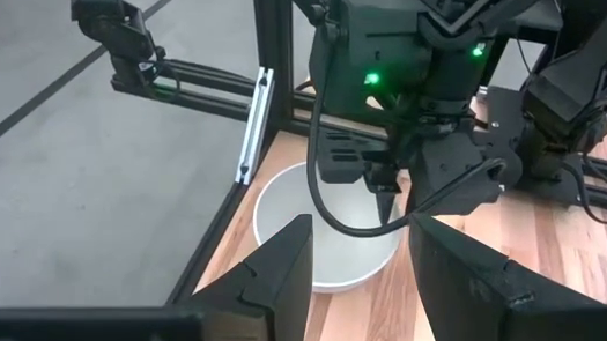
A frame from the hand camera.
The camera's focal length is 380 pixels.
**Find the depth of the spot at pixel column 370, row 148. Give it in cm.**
Looks like 31.6 cm.

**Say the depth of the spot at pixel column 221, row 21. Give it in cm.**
It's 234.5 cm away.

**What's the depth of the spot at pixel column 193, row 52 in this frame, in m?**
2.122 m.

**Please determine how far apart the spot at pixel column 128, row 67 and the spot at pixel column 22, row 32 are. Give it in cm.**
Straight line: 223.8 cm.

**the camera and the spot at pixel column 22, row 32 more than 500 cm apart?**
No

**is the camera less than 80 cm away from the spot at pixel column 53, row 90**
No

